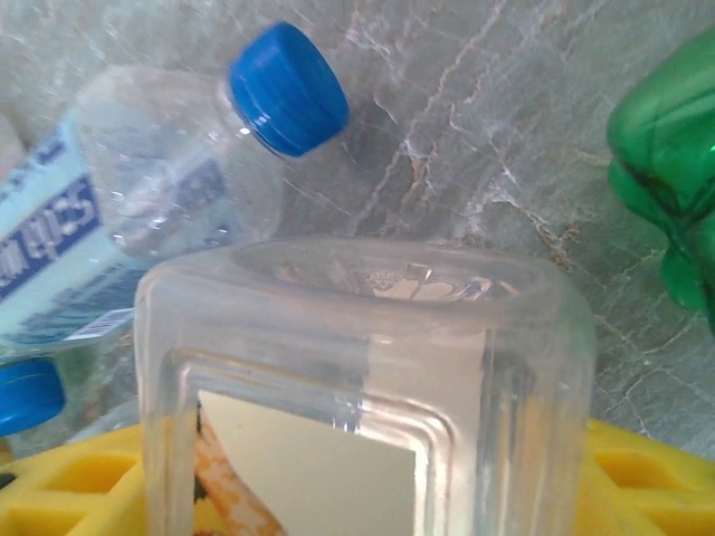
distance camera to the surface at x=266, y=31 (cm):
11.0
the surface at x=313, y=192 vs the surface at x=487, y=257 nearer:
surface at x=487, y=257
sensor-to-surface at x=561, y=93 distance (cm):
11.7
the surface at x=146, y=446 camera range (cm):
6.8
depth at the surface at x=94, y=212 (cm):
11.8
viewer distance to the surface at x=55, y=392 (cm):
18.7
